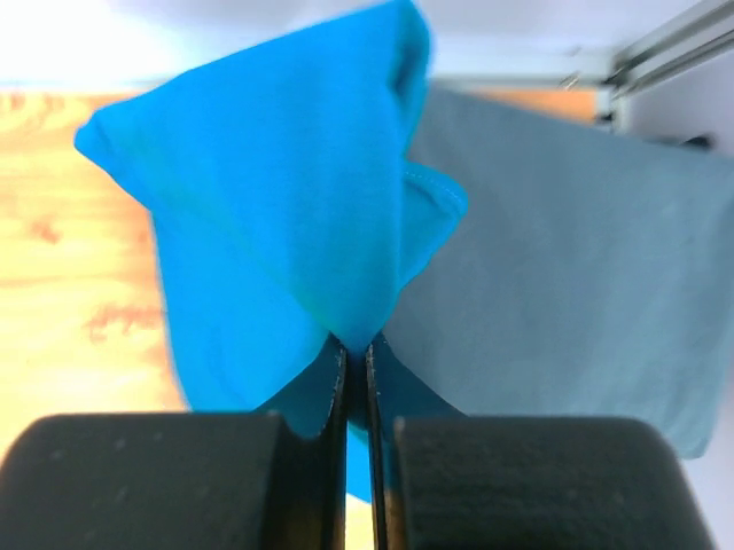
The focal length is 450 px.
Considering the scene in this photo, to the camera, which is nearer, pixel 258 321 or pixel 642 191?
pixel 258 321

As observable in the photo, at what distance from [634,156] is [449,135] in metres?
0.117

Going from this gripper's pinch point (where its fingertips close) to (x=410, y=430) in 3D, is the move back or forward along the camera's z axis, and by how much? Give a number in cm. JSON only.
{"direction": "back", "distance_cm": 11.4}

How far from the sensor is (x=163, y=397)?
0.297 metres

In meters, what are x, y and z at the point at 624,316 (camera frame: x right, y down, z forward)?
(0.156, 0.026, 0.261)

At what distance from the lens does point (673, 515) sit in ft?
0.098

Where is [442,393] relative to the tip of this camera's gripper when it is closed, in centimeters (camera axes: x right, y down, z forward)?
(4.5, 4.6, 9.4)

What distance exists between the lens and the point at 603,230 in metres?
0.258

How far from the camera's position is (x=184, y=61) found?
11.32 inches

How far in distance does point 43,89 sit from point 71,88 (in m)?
0.016

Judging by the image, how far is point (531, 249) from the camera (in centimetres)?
24.9

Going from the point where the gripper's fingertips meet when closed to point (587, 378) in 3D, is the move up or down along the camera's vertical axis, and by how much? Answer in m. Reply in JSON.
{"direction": "down", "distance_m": 0.042}

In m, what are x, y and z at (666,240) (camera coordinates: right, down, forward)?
(0.184, -0.020, 0.265)

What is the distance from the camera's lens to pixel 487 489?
31 millimetres

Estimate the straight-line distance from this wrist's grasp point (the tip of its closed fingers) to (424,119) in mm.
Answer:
139

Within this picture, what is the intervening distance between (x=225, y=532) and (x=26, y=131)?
0.333 m

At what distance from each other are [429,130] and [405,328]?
10.7 centimetres

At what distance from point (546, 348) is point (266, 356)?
16.6 centimetres

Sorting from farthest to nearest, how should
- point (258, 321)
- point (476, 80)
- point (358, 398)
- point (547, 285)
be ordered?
point (476, 80) → point (547, 285) → point (258, 321) → point (358, 398)

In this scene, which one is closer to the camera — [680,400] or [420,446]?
[420,446]

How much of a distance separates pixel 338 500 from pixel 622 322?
0.256 m

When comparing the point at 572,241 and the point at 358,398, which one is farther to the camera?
the point at 572,241

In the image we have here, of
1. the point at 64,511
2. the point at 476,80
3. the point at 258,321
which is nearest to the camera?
the point at 64,511

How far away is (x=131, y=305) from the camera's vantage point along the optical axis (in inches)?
11.43

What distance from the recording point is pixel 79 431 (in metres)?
0.034

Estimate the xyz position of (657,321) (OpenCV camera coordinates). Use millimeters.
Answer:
(179, 29, 266)

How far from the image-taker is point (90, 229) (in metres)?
0.283
